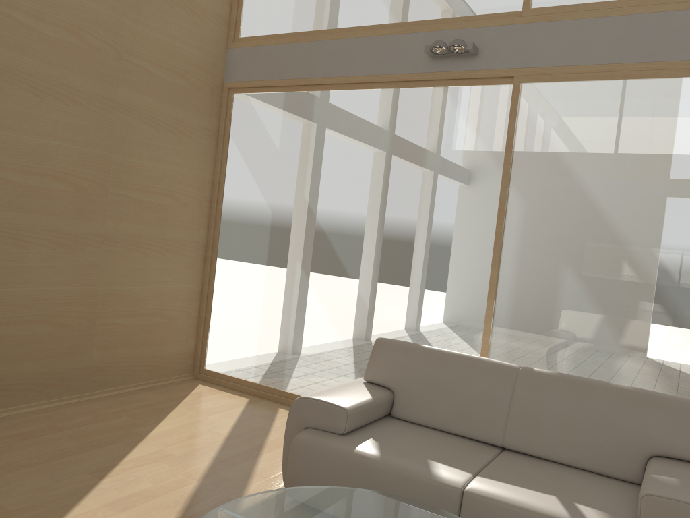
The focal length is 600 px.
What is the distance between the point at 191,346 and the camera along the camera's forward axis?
17.8 feet

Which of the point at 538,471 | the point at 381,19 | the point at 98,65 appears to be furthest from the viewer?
the point at 381,19

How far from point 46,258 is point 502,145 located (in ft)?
10.6

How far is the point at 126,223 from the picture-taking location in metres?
4.65

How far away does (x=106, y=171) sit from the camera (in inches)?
175

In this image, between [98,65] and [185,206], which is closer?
[98,65]

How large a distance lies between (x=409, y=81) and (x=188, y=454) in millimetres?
3032

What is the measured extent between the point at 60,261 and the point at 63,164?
67 cm

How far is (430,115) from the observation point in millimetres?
4398

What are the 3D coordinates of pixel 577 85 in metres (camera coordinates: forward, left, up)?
(3.86, -1.50, 1.12)

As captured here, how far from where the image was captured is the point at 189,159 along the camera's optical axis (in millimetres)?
5140

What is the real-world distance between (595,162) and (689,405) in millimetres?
1631

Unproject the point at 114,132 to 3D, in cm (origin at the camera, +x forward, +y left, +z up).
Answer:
(446, 172, 94)

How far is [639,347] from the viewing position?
3639 millimetres

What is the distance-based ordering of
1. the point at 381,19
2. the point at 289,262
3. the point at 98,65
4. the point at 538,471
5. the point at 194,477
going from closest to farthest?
1. the point at 538,471
2. the point at 194,477
3. the point at 98,65
4. the point at 381,19
5. the point at 289,262

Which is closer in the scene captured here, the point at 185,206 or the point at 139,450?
the point at 139,450

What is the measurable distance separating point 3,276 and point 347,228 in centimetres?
242

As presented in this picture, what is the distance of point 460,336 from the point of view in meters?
4.24

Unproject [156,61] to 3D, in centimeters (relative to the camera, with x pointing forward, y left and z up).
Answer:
(472, 149, 156)

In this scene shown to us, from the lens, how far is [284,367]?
500 centimetres

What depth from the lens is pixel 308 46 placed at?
493 centimetres

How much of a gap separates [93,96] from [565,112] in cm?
326
